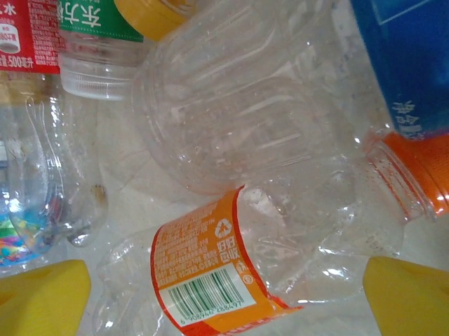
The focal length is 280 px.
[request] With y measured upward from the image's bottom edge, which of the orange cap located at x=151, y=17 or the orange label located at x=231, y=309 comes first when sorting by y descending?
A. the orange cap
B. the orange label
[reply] A
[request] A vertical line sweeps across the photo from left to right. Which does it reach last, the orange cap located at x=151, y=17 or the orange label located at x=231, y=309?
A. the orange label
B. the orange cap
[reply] A
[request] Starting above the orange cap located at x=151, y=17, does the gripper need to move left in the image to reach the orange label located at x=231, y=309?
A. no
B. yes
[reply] A
